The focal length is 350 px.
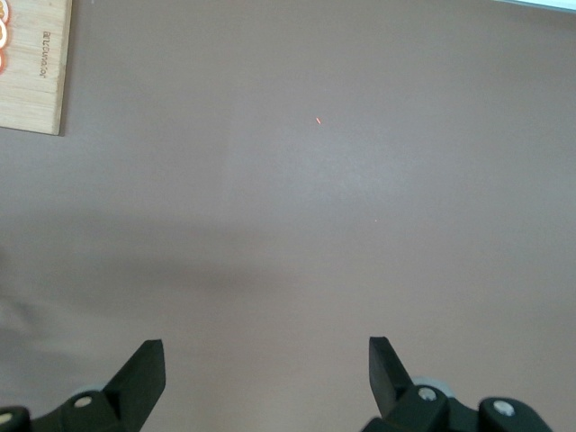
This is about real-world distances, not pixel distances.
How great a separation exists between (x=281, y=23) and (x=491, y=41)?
0.349 meters

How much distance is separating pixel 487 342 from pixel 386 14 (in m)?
0.587

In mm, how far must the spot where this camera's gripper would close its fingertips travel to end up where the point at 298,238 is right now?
425

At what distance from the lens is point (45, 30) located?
535 mm

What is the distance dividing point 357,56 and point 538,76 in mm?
307

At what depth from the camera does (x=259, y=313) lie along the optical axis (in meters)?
0.596

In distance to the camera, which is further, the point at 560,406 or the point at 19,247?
the point at 560,406

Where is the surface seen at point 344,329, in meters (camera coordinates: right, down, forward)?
(0.094, 0.195, 0.602)

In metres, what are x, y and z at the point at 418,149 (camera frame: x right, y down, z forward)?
(0.214, -0.113, 0.581)

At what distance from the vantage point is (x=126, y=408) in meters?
0.115

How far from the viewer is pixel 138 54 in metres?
0.557

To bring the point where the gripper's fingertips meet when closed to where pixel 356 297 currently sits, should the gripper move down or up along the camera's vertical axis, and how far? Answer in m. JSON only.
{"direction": "down", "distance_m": 0.078}

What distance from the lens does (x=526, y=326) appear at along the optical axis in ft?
2.006

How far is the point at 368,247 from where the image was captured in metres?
0.592

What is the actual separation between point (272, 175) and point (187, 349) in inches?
13.04

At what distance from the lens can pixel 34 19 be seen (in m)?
0.533

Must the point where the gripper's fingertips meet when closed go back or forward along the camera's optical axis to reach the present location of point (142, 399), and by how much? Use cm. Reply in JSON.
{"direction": "back", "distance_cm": 3.7}

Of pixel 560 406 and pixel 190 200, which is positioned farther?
pixel 560 406

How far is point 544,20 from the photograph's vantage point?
57.0 cm

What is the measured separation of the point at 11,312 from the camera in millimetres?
582

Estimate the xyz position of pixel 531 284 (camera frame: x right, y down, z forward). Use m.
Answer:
(0.424, 0.119, 0.606)

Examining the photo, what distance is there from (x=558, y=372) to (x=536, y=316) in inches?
4.42

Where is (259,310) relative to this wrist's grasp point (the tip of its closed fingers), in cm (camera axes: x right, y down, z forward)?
(-4.1, 9.9, 43.1)

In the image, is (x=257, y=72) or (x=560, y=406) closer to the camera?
(x=257, y=72)

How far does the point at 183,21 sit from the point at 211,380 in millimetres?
602
